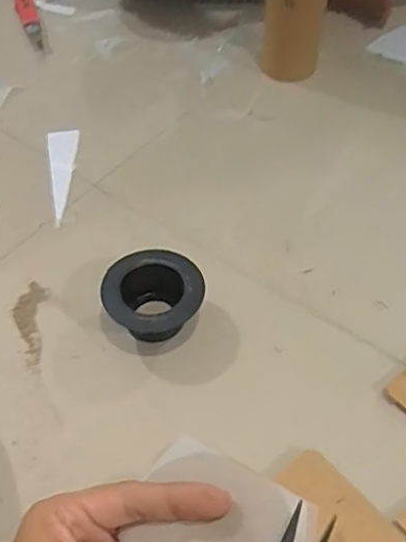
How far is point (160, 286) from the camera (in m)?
0.61
